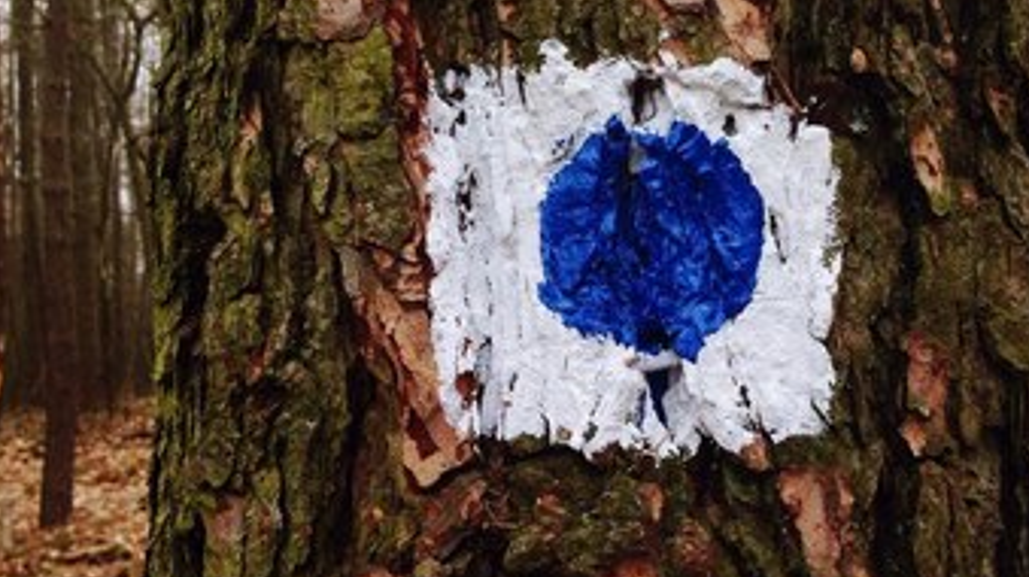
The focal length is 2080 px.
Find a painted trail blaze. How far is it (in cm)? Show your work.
Pixel: (629, 256)
Opposite edges: (429, 159), (830, 353)
Apparent size = √((830 - 429)² + (353 - 159)²) = 445 px
True size ≈ 12.9 cm
Depth = focal length · true size / apparent size = 2080 · 12.9 / 445 = 60.3 cm
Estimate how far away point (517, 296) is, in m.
0.602
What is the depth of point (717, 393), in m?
0.599
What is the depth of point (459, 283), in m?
0.603
